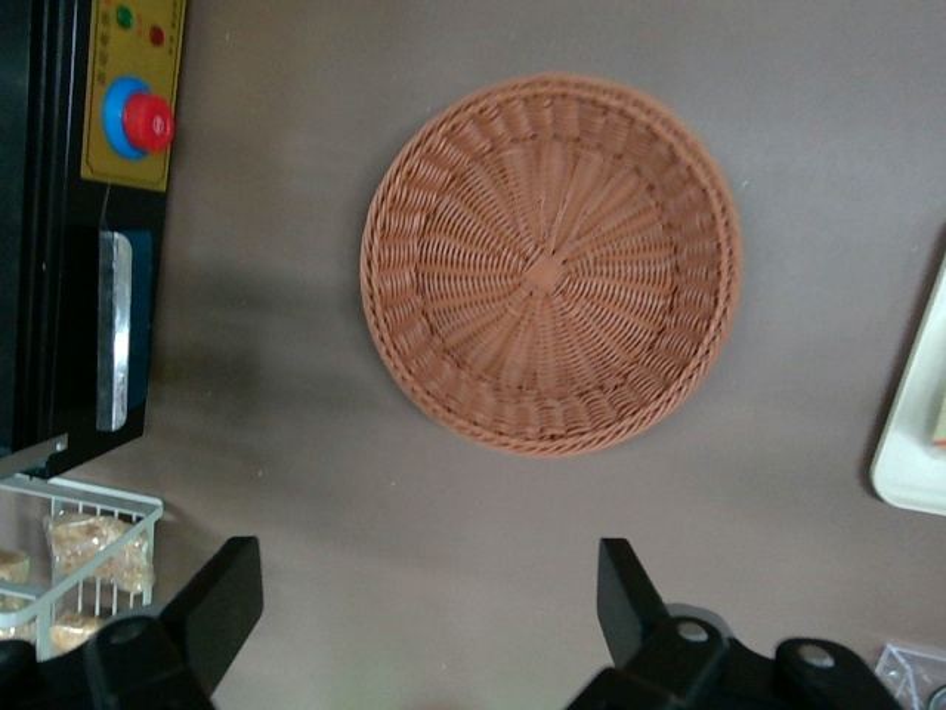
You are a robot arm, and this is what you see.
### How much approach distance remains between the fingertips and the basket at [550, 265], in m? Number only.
0.339

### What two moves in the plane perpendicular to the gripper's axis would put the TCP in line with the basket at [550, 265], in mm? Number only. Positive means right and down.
+76, -79

